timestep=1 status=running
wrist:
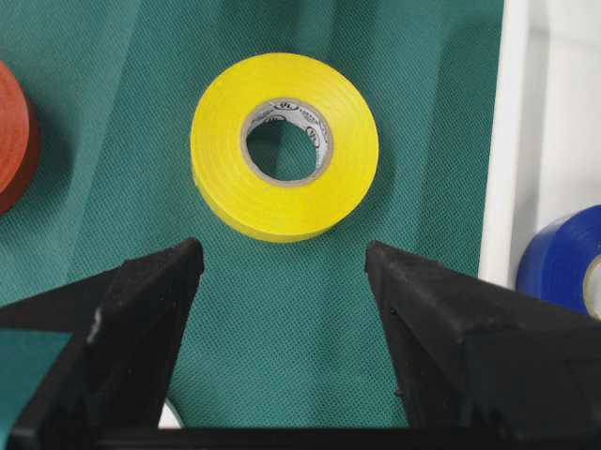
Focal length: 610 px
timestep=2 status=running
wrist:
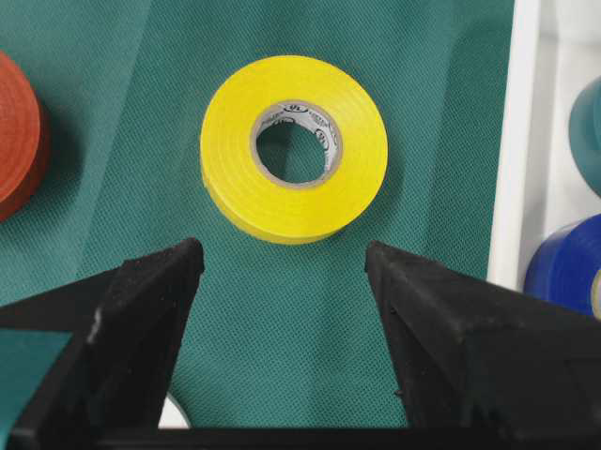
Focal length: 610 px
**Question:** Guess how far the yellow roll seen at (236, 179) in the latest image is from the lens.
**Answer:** Roughly 228 mm

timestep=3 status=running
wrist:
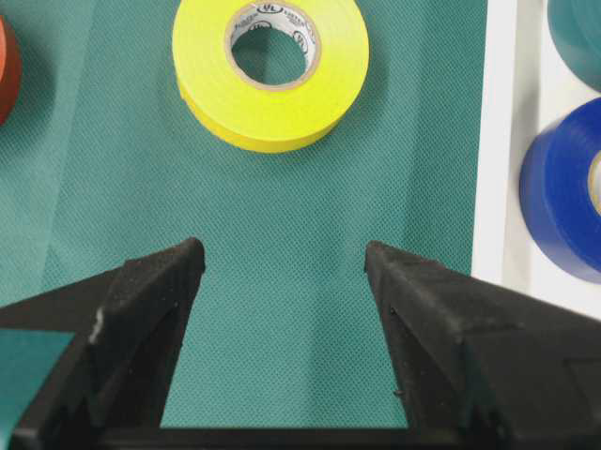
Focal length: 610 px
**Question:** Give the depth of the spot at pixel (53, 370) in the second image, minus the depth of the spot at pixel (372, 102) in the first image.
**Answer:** -185 mm

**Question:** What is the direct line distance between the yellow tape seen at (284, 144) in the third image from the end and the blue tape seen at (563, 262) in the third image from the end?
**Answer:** Roughly 123 mm

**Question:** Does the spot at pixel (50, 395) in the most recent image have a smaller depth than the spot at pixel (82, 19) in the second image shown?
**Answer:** Yep

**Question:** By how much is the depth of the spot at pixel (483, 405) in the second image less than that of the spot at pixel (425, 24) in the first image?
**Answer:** 192 mm

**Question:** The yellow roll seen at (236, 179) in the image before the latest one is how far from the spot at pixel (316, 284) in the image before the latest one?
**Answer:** Roughly 54 mm

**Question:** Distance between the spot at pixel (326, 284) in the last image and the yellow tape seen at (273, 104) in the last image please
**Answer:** Roughly 72 mm

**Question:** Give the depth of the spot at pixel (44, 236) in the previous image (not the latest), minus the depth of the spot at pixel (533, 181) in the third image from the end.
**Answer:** -38 mm

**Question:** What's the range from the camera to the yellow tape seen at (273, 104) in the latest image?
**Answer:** Roughly 220 mm

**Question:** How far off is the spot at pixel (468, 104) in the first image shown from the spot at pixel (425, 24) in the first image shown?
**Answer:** Roughly 41 mm

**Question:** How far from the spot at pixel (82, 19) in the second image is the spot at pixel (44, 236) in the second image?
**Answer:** Roughly 92 mm

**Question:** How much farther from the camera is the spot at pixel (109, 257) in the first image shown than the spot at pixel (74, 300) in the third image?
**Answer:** 132 mm

